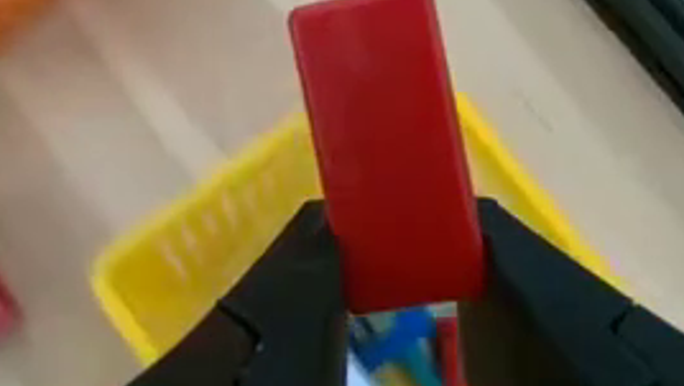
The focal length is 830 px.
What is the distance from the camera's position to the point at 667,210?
30.2cm

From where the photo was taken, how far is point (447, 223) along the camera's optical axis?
0.09 metres

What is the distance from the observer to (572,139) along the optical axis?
0.993 ft

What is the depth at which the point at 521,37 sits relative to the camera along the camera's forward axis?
0.31 meters

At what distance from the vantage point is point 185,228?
0.23 metres

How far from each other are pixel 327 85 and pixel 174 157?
19.9cm

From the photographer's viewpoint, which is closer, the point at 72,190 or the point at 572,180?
the point at 72,190

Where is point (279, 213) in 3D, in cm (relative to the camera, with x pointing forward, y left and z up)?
(27.2, 2.0, -0.6)

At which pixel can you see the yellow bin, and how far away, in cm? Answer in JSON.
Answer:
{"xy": [187, 264], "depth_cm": 25.5}

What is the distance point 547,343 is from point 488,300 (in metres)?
0.02

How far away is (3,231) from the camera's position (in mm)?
271

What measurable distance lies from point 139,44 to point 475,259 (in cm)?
22.3

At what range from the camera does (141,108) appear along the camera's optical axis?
0.28 m

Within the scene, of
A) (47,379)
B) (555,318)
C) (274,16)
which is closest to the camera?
(555,318)

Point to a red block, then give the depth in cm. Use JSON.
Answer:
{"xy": [381, 144], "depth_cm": 9.2}

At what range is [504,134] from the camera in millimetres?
299

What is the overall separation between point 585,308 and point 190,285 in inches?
8.18

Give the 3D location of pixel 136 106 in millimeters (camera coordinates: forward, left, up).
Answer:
(284, 71, 30)

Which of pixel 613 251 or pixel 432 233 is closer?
pixel 432 233
